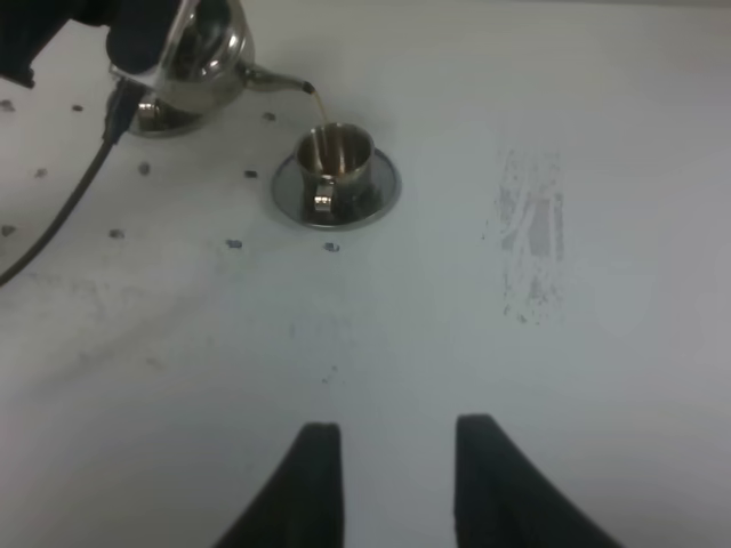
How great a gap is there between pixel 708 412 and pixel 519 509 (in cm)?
35.8

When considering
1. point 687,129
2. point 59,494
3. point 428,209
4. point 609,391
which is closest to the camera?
point 59,494

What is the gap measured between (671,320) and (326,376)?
0.22 m

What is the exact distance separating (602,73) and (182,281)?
404 mm

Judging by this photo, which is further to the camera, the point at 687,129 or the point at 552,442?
the point at 687,129

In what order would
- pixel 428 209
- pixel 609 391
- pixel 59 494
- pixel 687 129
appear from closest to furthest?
pixel 59 494 → pixel 609 391 → pixel 428 209 → pixel 687 129

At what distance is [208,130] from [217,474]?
0.31m

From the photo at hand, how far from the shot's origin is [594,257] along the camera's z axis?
0.47 meters

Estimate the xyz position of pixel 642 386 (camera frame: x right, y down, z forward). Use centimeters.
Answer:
(16.4, 6.3, 40.6)

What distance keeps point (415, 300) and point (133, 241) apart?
0.687 ft

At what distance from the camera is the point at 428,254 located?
0.48 metres

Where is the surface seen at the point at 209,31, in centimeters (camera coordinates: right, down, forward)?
(-8.4, -13.5, 37.9)

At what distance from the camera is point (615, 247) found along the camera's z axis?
0.48m

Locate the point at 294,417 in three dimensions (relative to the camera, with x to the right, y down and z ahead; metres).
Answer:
(-0.040, 0.081, 0.401)

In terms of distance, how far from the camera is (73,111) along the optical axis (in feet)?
1.97

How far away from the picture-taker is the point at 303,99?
60.1 centimetres

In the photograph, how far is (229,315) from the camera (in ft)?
1.48

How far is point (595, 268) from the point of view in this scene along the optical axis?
0.47 m

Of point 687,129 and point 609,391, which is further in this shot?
point 687,129

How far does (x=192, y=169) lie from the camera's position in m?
0.55

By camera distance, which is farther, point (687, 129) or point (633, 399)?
point (687, 129)

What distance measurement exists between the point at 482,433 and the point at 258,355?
0.33 m

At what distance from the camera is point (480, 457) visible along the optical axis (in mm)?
99
